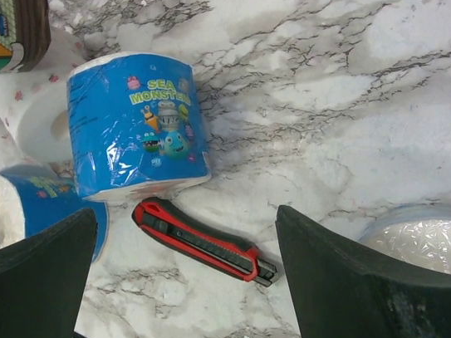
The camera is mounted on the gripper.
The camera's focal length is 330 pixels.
the blue roll near (135, 121) side-to-side offset	Left 38 millimetres
fingertips to the blue roll near (135, 121) along approach axis	97 millimetres
